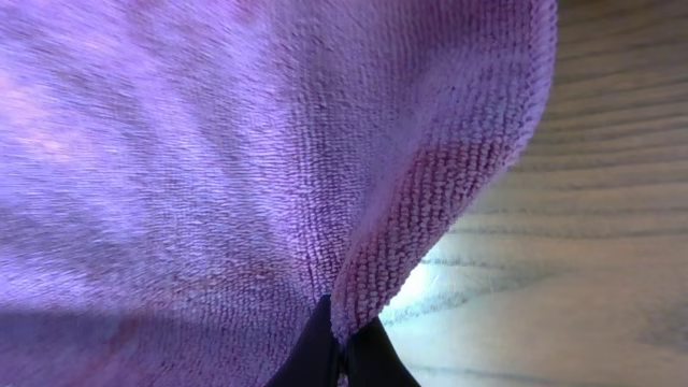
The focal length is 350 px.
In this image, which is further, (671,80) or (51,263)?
(51,263)

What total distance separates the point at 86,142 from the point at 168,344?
0.103 m

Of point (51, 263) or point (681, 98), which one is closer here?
point (681, 98)

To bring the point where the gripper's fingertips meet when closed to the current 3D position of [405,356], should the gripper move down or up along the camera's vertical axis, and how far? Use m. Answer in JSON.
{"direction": "down", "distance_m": 0.045}

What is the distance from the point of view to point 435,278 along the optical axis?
14.6 centimetres

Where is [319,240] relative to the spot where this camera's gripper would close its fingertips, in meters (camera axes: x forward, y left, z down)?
(0.046, 0.008, -0.015)

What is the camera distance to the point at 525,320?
0.147m

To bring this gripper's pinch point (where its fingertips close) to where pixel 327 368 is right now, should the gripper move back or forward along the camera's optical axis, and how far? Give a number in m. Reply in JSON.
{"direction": "back", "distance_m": 0.031}

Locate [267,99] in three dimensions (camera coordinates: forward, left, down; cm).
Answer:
(12.9, 2.7, -3.4)

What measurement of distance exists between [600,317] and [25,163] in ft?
0.841

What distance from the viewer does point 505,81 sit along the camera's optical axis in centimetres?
10.2

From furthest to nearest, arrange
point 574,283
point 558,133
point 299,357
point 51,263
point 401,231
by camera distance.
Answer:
point 51,263, point 574,283, point 558,133, point 401,231, point 299,357

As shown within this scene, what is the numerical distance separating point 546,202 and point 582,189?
0.012 metres

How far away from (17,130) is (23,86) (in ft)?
0.071

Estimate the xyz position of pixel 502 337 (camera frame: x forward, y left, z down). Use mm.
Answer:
(153, -71, 64)

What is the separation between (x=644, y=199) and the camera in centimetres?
11.6

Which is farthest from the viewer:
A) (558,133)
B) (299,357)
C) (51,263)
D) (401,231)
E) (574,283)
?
(51,263)

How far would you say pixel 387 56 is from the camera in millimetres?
118

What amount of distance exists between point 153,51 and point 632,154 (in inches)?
6.69

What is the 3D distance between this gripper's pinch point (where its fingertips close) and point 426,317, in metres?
0.076

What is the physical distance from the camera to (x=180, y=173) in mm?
147

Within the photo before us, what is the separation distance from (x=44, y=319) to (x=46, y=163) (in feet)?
0.304

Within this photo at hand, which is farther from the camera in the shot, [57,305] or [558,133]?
[57,305]

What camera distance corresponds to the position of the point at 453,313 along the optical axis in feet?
0.500

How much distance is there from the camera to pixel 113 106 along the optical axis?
0.140 meters

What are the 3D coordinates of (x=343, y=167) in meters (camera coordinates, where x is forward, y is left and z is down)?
(0.133, -0.001, -0.009)

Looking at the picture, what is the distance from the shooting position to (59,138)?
150 millimetres
